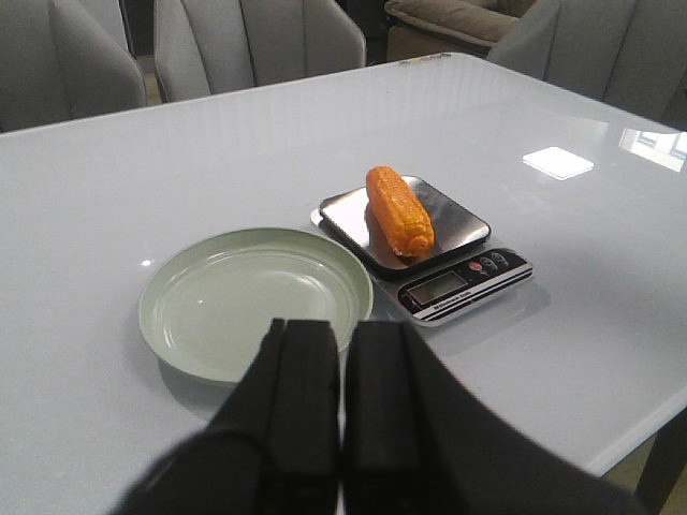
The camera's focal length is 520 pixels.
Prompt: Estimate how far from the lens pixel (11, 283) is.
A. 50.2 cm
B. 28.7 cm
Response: A

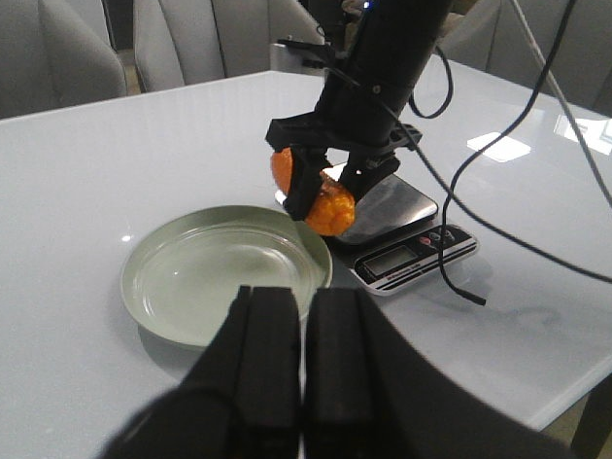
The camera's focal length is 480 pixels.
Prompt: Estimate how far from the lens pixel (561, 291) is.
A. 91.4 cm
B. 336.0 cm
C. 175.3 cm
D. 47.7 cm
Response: D

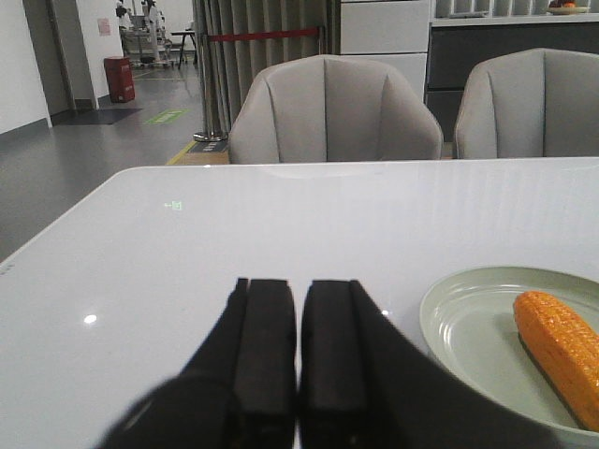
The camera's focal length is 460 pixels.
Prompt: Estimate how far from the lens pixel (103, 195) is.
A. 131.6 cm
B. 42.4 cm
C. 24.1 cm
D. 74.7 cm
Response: D

